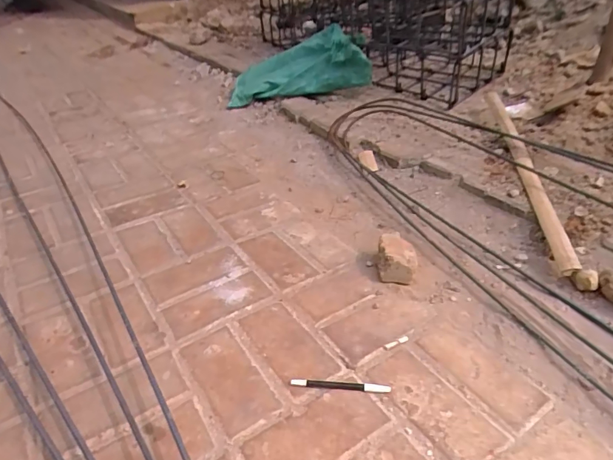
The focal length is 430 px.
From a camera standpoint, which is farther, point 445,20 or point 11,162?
point 445,20

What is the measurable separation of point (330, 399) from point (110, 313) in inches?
17.52

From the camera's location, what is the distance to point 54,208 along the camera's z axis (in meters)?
1.10

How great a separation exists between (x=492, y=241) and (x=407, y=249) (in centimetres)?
21.7

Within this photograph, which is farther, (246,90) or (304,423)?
(246,90)

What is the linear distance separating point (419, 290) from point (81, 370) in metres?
0.60

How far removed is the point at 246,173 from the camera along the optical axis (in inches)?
50.46

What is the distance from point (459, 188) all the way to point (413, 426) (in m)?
0.63

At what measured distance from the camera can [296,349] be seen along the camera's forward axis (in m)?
0.70

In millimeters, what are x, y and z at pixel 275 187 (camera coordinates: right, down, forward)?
(-87, -119, 1200)

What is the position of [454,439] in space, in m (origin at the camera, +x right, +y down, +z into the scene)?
(0.196, 0.277, 0.569)

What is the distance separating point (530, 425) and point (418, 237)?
1.439 feet

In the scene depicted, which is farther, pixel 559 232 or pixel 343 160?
pixel 343 160

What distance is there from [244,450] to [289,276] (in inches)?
13.85

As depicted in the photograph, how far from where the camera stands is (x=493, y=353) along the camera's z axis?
0.70m

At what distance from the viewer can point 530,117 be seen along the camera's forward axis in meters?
1.35

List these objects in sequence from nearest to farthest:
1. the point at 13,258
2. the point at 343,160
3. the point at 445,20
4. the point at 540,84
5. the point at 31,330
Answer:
the point at 31,330 < the point at 13,258 < the point at 343,160 < the point at 540,84 < the point at 445,20

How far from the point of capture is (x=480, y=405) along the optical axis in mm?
614

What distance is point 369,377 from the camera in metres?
0.66

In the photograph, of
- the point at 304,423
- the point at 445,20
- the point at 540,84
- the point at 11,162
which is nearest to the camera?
the point at 304,423

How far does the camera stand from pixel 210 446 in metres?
0.57

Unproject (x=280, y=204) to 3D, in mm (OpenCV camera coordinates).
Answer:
(-69, -67, 1125)

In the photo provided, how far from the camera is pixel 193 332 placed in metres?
0.74
